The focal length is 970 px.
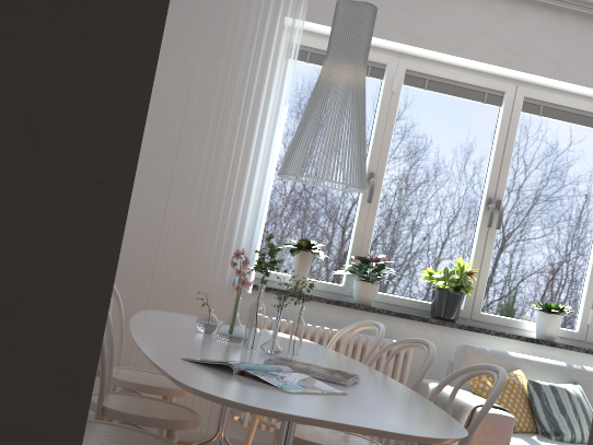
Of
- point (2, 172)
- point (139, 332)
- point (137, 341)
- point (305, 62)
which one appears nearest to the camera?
point (2, 172)

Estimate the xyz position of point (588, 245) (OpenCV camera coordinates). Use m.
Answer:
(1.81, 0.15, 6.14)

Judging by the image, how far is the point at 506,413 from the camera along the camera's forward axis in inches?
180

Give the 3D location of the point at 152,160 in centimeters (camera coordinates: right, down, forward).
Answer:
(-79, -34, 527)

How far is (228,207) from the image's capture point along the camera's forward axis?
5373mm

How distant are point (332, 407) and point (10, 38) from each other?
188 cm

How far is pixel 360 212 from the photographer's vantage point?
19.1ft

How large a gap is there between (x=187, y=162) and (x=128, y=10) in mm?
4673

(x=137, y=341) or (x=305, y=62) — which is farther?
(x=305, y=62)

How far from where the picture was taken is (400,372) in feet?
18.0

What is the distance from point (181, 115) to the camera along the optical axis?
208 inches

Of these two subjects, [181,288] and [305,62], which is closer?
[181,288]

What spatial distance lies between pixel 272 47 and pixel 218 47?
309mm

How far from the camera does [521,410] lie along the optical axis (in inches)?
199

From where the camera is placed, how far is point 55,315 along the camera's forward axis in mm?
664

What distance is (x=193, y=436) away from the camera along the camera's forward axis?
5.35m

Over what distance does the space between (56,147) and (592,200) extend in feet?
19.2

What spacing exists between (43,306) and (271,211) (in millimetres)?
5087

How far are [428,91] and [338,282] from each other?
1.28 meters

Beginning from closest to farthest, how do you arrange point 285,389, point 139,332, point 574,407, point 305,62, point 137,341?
point 285,389 < point 137,341 < point 139,332 < point 574,407 < point 305,62

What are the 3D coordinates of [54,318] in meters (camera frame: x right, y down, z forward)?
(-0.17, 0.07, 0.66)

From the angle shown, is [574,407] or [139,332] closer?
[139,332]

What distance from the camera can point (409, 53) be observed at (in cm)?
582
